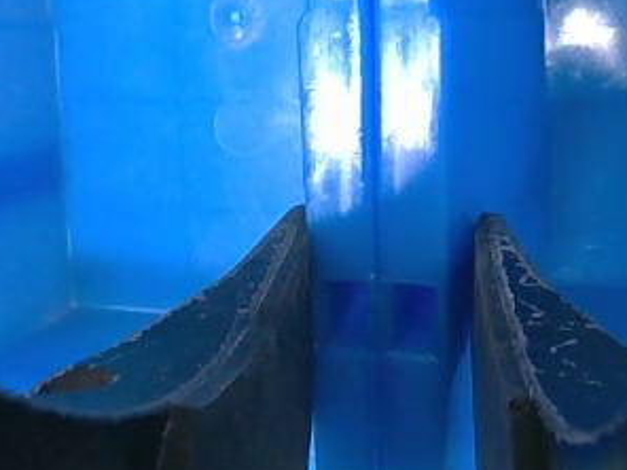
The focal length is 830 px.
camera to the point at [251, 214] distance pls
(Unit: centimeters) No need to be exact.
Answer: 24 centimeters
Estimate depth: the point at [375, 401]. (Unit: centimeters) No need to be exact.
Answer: 14 centimeters
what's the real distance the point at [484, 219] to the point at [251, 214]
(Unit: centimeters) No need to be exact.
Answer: 12 centimeters
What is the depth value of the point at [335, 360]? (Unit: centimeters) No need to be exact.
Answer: 14 centimeters
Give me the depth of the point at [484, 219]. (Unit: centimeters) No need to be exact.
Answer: 14 centimeters
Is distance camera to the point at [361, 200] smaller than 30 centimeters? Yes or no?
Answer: Yes
